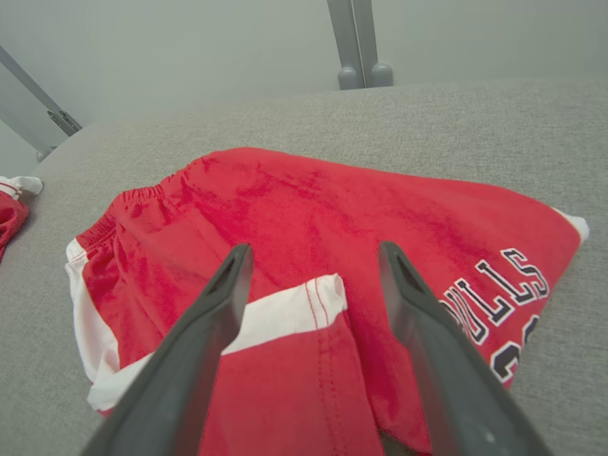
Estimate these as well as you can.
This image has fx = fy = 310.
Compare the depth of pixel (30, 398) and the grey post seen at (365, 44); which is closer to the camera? pixel (30, 398)
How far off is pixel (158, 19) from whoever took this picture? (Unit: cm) 64.6
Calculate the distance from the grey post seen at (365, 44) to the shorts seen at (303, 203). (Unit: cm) 49.7
